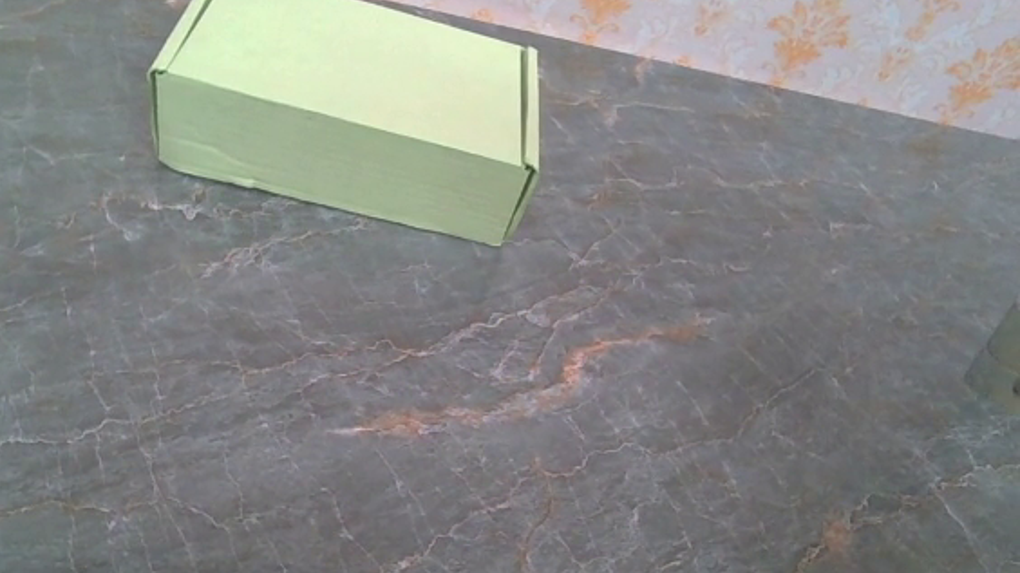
Can you estimate how long the green paper box is? Give it in meters. Leave out the unit.
=> 0.151
Compute the depth of the green paper box in camera coordinates. Give it in meters. Leave out the unit.
=> 0.275
